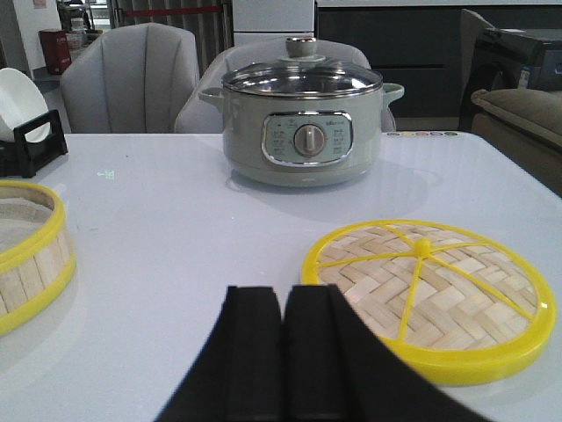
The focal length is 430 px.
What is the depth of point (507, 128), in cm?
142.4
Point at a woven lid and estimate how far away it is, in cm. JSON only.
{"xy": [455, 303], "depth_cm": 34.9}
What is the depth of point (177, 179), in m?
0.665
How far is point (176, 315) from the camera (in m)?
0.388
